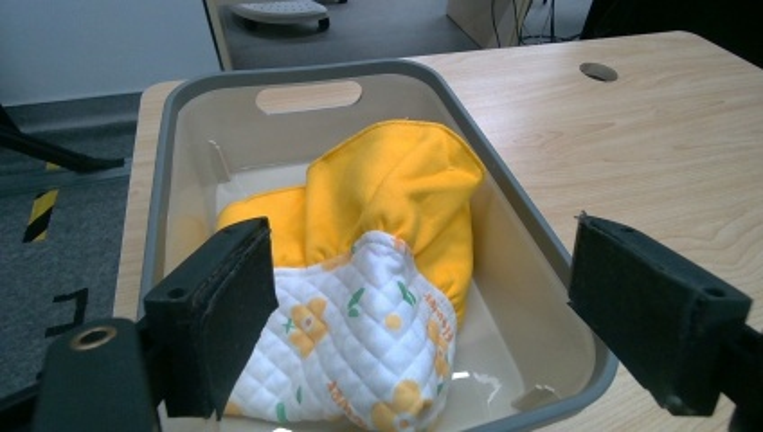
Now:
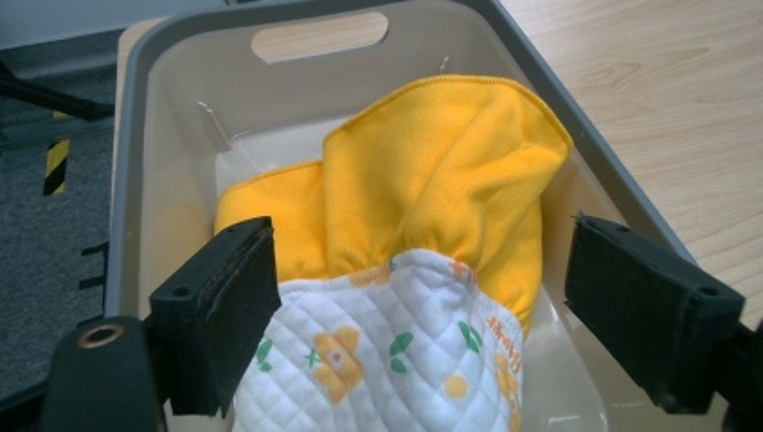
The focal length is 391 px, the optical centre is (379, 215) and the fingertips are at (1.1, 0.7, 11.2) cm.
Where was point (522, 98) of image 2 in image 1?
[447, 136]
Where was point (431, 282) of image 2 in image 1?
[378, 252]
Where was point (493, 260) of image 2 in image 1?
[428, 249]
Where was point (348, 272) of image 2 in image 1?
[320, 261]
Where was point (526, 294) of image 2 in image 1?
[457, 283]
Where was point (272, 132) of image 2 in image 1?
[265, 169]
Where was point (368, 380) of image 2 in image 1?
[331, 332]
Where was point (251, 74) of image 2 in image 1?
[253, 123]
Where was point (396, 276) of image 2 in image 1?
[356, 255]
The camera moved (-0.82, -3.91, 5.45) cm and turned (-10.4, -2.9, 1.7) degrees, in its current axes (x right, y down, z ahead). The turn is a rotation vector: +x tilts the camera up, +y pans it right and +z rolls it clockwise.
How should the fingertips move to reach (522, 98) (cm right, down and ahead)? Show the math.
In image 1: (447, 136)
Lens distortion: small
Without the rotation = (447, 136) rotated by (10.4, 2.9, -1.7) degrees = (468, 55)
Disparity in x = 468 − 522 = -54 px
Pixels from centre = 468 − 379 = 89 px
Depth = (focal length × move right − pixels from centre × move ahead) / disparity = (391 × (-0.82) − 89 × 5.45) / (-54) = (-320.62 − 485.05) / (-54) = -805.67 / (-54) = 14.9 cm
Right of the camera = (x − centre x) × depth / focal length = (522 − 379) × 14.9 / 391 = 5.4 cm
Down from the camera = (y − centre y) × depth / focal length = (98 − 215) × 14.9 / 391 = -4.5 cm
Offset = (right, down, depth) − fingertips = (5.4, -4.5, 14.9) − (1.1, 0.7, 11.2) = (4.3, -5.2, 3.7) cm
Is that point where the fingertips would close? no
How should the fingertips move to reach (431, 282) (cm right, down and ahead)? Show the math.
In image 1: (378, 252)
Lens distortion: small
Without the rotation = (378, 252) rotated by (10.4, 2.9, -1.7) degrees = (398, 181)
Disparity in y = 181 − 282 = -101 px
Pixels from centre = 181 − 215 = -34 px
Depth = (focal length × move down − pixels from centre × move ahead) / disparity = (391 × (-3.91) − (-34) × 5.45) / (-101) = (-1528.81 − (-185.3)) / (-101) = -1343.51 / (-101) = 13.3 cm
Right of the camera = (x − centre x) × depth / focal length = (431 − 379) × 13.3 / 391 = 1.8 cm
Down from the camera = (y − centre y) × depth / focal length = (282 − 215) × 13.3 / 391 = 2.3 cm
Offset = (right, down, depth) − fingertips = (1.8, 2.3, 13.3) − (1.1, 0.7, 11.2) = (0.7, 1.6, 2.1) cm
Is that point where the fingertips would close? no
